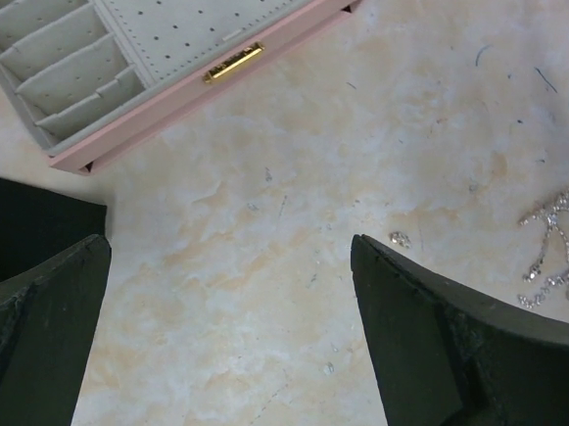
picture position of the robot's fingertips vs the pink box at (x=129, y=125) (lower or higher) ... Lower.
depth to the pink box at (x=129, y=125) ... 23.6 cm.
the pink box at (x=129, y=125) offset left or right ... Left: 5.5 cm.
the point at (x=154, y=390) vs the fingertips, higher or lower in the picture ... Lower.
